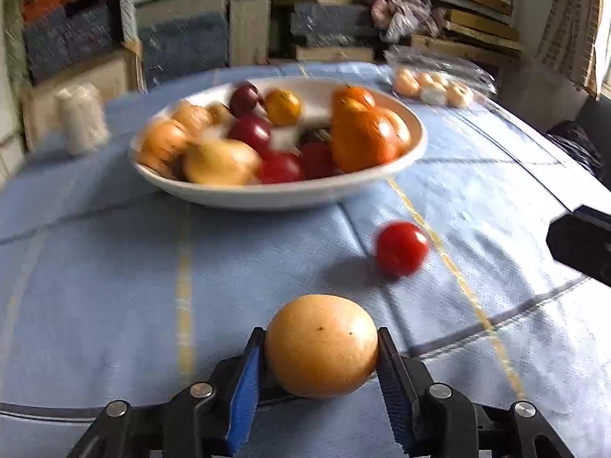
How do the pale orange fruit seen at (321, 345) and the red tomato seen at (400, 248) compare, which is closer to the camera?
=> The pale orange fruit sits closer.
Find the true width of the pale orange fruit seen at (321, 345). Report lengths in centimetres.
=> About 4.2 cm across.
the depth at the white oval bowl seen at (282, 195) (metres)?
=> 0.162 m or so.
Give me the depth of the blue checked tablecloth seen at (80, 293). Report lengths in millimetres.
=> Depth: 144 mm.
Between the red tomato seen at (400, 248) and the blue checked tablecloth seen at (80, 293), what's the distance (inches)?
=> Straight line: 7.9 in.
